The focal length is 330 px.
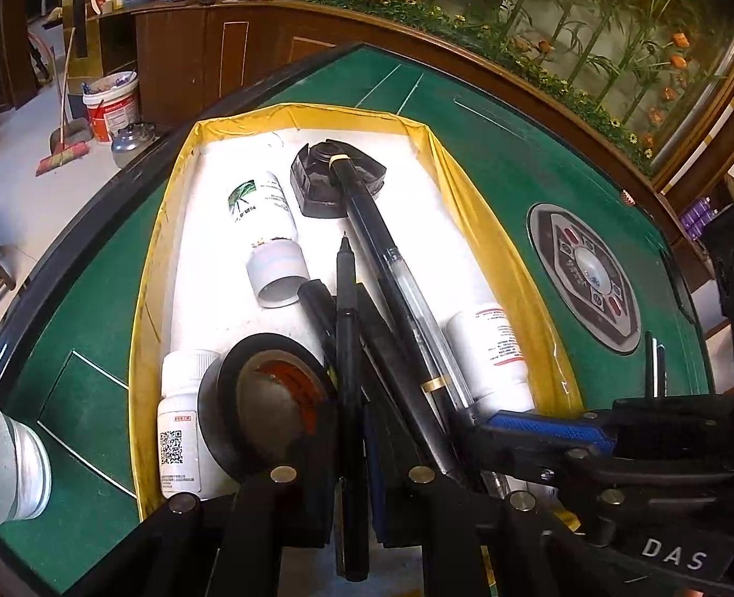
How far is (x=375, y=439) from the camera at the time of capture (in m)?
0.094

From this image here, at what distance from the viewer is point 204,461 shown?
0.092m

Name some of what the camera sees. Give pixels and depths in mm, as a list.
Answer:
- long black brush pen (379, 244): 170 mm
- thin black pen (350, 362): 129 mm
- bucket (112, 105): 1042 mm
- black tape roll (267, 399): 110 mm
- yellow-rimmed tray (160, 287): 130 mm
- black inkwell (336, 180): 193 mm

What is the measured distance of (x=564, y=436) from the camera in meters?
0.102

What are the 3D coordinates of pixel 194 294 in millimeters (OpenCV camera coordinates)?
(-88, -3, 152)

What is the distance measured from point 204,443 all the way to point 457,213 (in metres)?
0.207

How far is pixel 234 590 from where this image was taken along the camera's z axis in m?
0.037

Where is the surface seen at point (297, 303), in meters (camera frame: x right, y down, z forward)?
(-0.036, 0.002, 0.167)

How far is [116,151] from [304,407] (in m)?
1.657

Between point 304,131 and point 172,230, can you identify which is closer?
point 172,230

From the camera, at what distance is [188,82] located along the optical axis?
105.9cm

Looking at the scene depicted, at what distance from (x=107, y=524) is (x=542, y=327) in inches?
9.37

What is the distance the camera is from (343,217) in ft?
0.696

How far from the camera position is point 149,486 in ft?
0.264

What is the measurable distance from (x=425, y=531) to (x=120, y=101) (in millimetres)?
1893

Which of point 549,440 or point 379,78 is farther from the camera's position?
point 379,78

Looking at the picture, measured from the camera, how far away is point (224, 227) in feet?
0.581

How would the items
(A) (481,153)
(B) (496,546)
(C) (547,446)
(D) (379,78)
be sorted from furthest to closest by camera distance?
1. (D) (379,78)
2. (A) (481,153)
3. (C) (547,446)
4. (B) (496,546)
